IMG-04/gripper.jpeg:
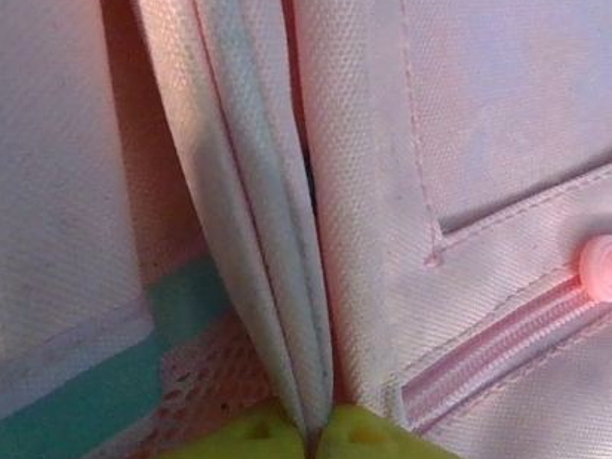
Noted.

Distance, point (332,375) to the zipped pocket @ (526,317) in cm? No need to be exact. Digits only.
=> 5
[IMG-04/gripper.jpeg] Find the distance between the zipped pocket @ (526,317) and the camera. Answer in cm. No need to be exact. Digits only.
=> 12
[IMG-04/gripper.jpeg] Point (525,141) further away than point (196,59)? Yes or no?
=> yes
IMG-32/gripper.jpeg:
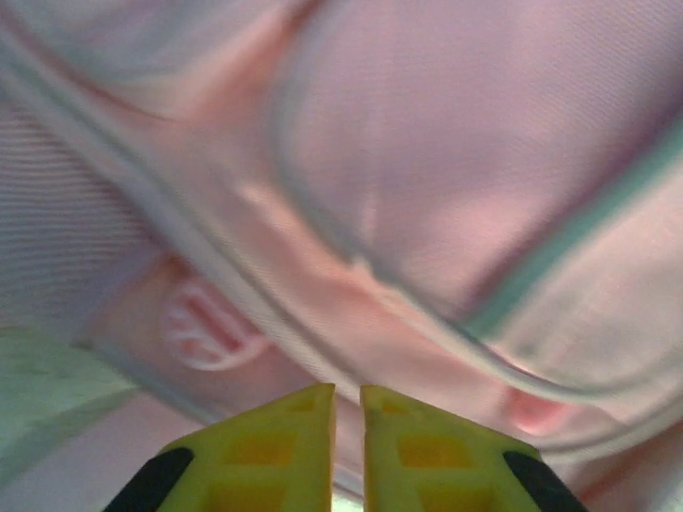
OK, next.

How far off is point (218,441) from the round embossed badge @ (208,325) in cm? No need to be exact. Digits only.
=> 8
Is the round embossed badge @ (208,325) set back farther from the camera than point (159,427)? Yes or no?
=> no
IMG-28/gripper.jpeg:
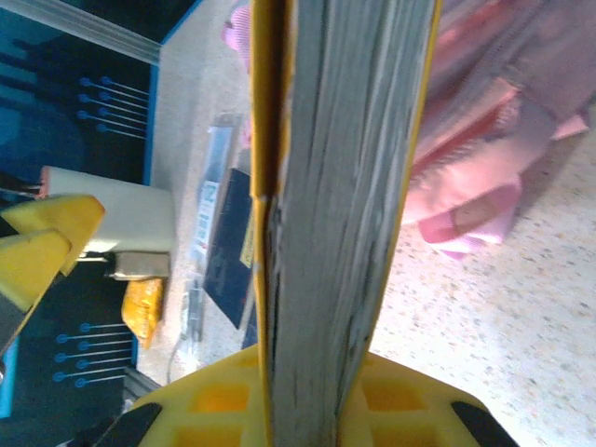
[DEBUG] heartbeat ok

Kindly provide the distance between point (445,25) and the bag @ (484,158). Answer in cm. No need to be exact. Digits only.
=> 9
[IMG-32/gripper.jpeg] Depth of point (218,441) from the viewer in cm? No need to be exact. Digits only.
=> 7
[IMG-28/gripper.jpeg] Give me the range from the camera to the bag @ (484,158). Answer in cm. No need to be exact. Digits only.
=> 20
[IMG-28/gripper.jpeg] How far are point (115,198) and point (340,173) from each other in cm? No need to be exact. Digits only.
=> 64
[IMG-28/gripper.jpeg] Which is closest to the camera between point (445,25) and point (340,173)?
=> point (340,173)
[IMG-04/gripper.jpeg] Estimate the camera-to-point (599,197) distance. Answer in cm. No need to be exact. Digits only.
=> 13
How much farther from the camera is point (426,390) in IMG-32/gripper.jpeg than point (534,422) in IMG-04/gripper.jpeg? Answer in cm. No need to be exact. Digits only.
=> 3
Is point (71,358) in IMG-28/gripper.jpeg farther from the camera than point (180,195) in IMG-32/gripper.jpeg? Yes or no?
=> yes
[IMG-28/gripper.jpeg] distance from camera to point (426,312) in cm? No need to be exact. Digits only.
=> 28
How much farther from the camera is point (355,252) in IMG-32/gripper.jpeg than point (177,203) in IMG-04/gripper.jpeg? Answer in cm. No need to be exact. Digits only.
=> 5
